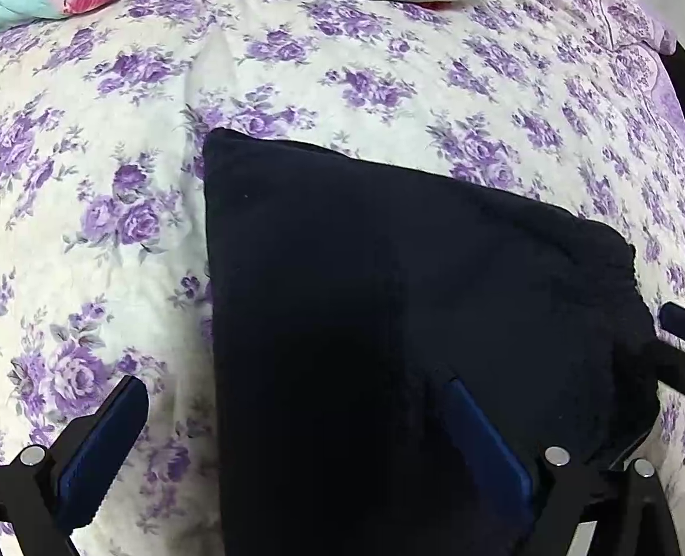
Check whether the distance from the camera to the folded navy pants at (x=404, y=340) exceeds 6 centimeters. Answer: Yes
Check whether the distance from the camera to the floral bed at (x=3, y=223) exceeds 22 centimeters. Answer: No
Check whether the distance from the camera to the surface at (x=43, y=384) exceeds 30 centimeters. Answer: No
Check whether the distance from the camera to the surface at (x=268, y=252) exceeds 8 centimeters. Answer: Yes
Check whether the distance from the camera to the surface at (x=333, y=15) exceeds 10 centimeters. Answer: Yes
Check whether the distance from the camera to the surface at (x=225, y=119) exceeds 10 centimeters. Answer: Yes
